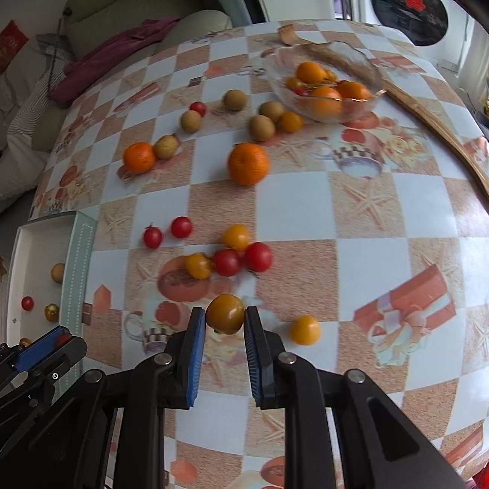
Imagine arms parked at each side of the frame. Which arm, left or right, would need to stretch less to reach the tan fruit at (167, 145)?
Left
If a horizontal line sweeps up the photo from its bottom edge, which would it touch first, the tan fruit at (167, 145) or the round yellow tomato at (198, 265)?
The round yellow tomato
An arrow in the image starts at the round yellow tomato at (198, 265) and ends at the yellow cherry tomato at (304, 331). Ignoring vertical movement, which way does it point, left or right?
Right
Viewing this photo the right way up, on which side of the round yellow tomato at (198, 265) does the yellow cherry tomato at (304, 331) appear: right or left?
Right
Adding atmospheric haze in post, where far objects fade toward gray, which of the yellow cherry tomato at (304, 331) or the tan fruit at (167, 145) would keep more of its original color?
The yellow cherry tomato
Suppose both were swapped for identical balls at the same spots. Which ball would appear tinier, the tan fruit at (167, 145) or the yellow cherry tomato at (304, 331)?
The tan fruit
